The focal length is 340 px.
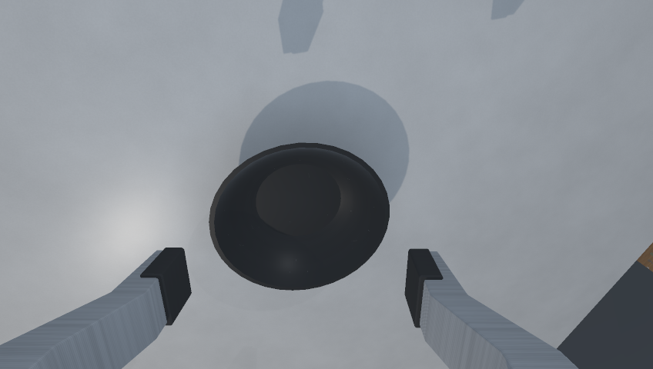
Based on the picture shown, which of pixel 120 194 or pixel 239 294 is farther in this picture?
pixel 239 294

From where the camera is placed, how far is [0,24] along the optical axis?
0.536 feet

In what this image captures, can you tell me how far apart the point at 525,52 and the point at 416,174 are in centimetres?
10.2

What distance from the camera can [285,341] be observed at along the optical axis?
1.035 feet

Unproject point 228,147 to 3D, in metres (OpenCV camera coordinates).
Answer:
(-0.062, -0.023, 0.213)

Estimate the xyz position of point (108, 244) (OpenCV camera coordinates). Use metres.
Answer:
(-0.152, 0.042, 0.234)

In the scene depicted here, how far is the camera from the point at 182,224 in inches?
9.25

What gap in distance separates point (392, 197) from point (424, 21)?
4.71 inches

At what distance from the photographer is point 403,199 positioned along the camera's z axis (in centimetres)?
25.5

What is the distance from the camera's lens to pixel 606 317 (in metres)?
2.046

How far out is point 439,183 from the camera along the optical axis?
0.828 ft

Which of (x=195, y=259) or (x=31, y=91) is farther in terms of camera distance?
(x=195, y=259)

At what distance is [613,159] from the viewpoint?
10.54 inches

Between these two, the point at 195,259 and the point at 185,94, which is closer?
the point at 185,94

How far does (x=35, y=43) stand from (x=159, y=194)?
100mm

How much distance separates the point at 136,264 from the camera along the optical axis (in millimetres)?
246

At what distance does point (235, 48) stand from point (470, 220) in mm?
218
